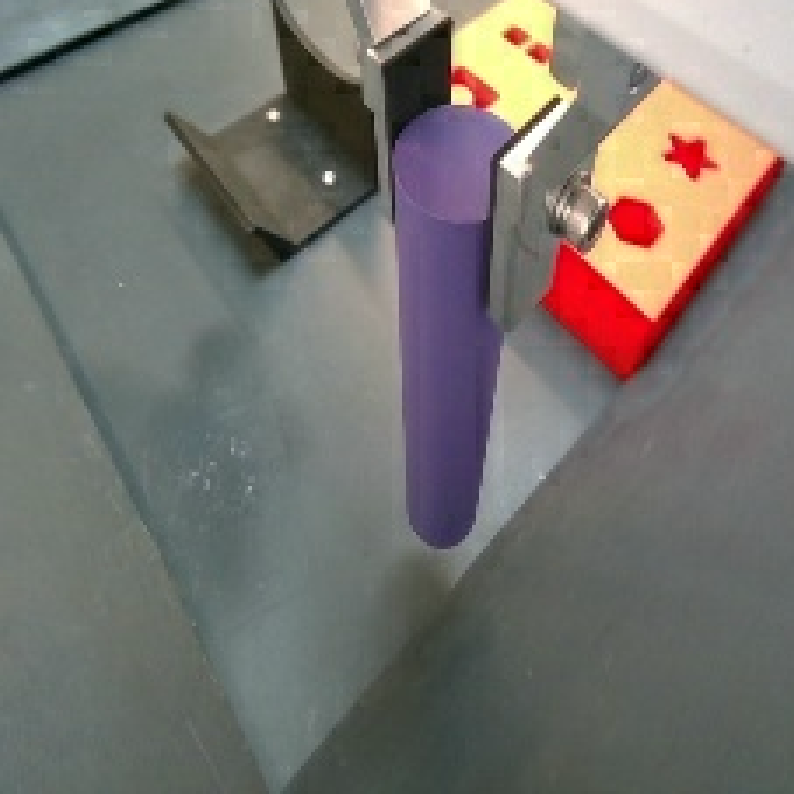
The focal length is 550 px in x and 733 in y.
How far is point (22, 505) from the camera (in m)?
0.249
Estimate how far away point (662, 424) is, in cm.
27.8
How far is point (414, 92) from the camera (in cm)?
13.2
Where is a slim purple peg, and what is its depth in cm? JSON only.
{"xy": [442, 162], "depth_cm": 12.9}
